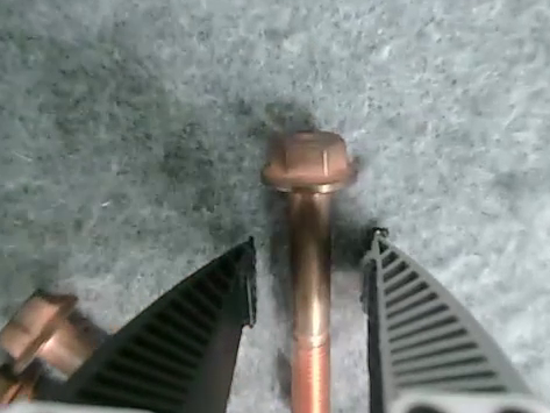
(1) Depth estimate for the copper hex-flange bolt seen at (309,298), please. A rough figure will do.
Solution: Approximately 4 in
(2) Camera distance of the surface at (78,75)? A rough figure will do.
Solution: Approximately 4 in
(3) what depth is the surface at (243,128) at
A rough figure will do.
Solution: Approximately 4 in
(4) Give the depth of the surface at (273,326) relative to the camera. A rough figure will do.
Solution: Approximately 5 in
